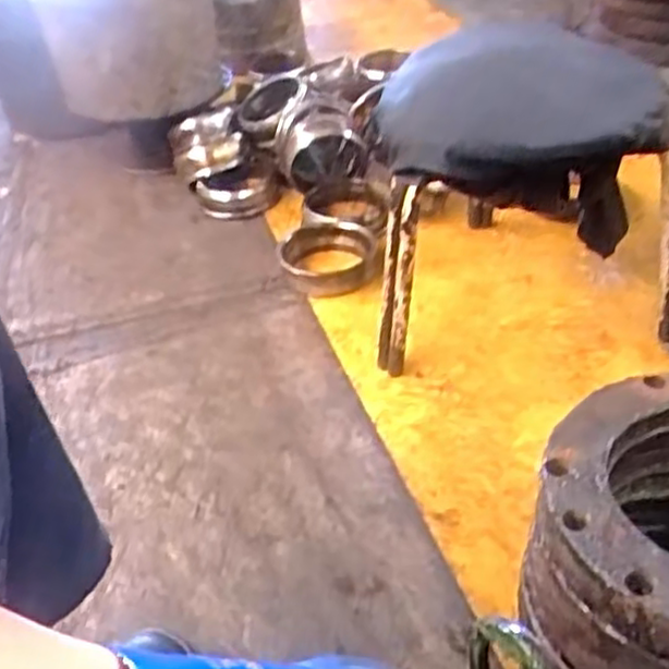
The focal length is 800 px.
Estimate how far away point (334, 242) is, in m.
1.075
